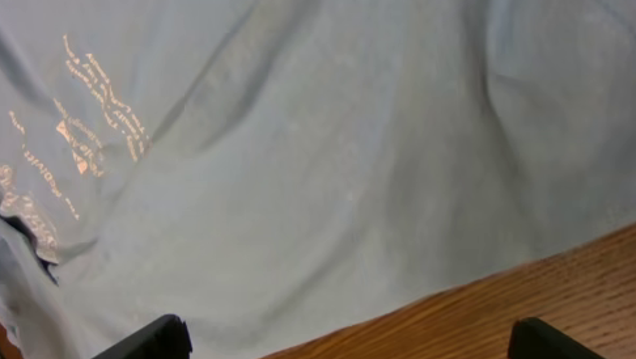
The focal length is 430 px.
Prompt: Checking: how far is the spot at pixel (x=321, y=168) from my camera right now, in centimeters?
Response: 19.0 cm

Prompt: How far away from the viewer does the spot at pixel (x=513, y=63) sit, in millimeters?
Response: 133 mm

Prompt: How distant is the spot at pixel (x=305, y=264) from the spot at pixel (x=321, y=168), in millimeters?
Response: 54 mm

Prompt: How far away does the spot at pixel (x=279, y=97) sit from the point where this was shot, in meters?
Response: 0.190 m

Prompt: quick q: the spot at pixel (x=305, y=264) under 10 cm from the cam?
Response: no

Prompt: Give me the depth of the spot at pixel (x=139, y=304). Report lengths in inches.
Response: 12.8 in

